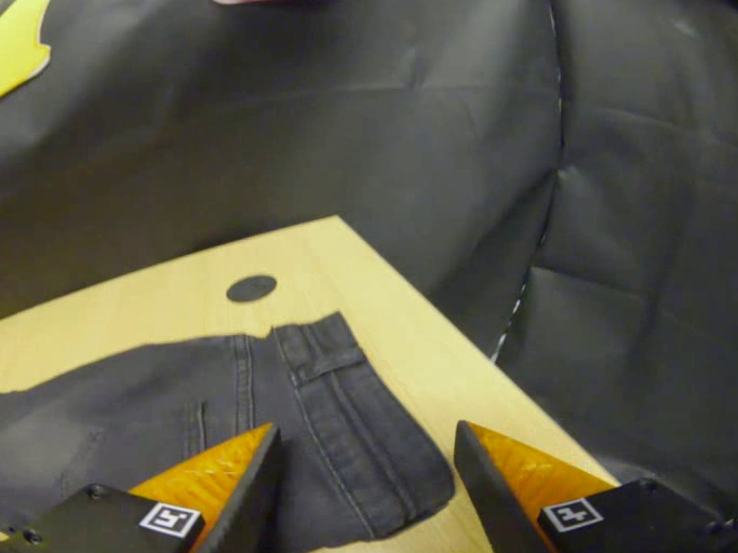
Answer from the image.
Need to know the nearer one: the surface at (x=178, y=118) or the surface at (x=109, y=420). Of the surface at (x=178, y=118) and the surface at (x=109, y=420), the lower depth value goes to the surface at (x=109, y=420).
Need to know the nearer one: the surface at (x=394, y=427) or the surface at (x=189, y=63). Of the surface at (x=394, y=427) and the surface at (x=189, y=63), the lower depth value goes to the surface at (x=394, y=427).
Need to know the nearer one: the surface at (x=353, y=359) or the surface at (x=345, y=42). Of the surface at (x=353, y=359) and the surface at (x=345, y=42), the lower depth value goes to the surface at (x=353, y=359).
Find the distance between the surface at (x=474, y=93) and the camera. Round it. The estimated depth of the surface at (x=474, y=93) from the camera is 43cm.
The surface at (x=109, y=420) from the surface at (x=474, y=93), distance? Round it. Between the surface at (x=109, y=420) and the surface at (x=474, y=93), the distance is 60cm.
